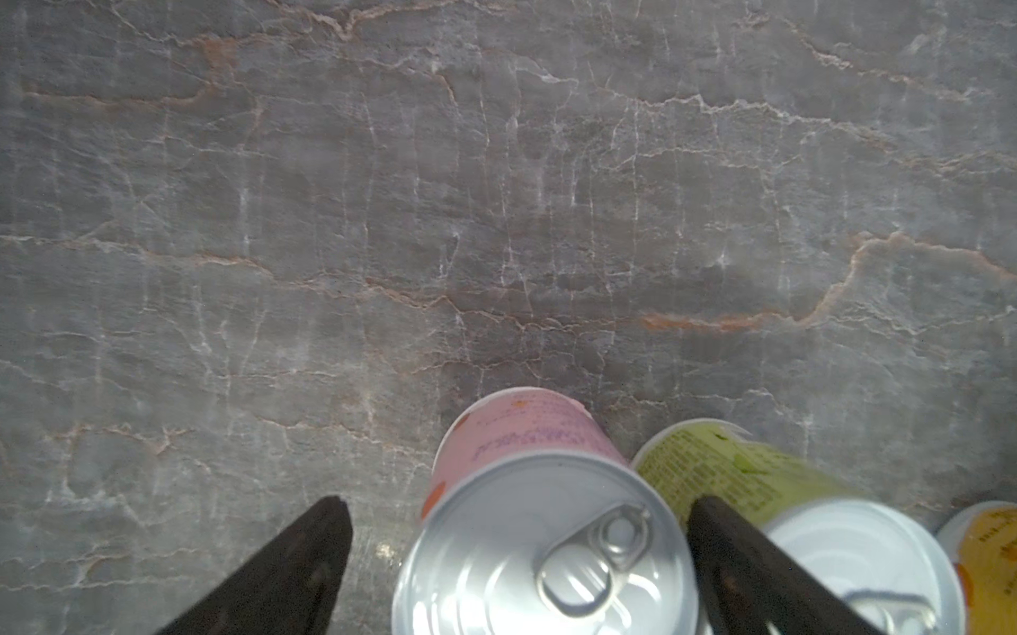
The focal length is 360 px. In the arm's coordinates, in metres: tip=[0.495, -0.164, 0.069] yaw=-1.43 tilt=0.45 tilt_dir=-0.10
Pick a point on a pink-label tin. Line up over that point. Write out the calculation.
Pink-label tin: pixel (523, 434)
Where the gripper would land: (513, 514)
Gap right in the image ≈ 0.003 m
Gap up in the image ≈ 0.020 m
Image right, in the arm's axes = (cos(yaw), sin(yaw)) = (cos(-1.43), sin(-1.43)) = (0.140, -0.990)
Image up, in the arm's axes = (-sin(yaw), cos(yaw)) = (0.990, 0.140)
Move = gap right × image right + gap up × image up = 0.003 × (0.140, -0.990) + 0.020 × (0.990, 0.140) = (0.020, 0.000) m
Goal = tip + move = (0.495, -0.164) + (0.020, 0.000) = (0.515, -0.164) m
Length of the move = √(0.020² + 0.000²) = 0.02000 m
Already lined up (within 0.02 m)? 0.02000 ≥ 0.02, so no
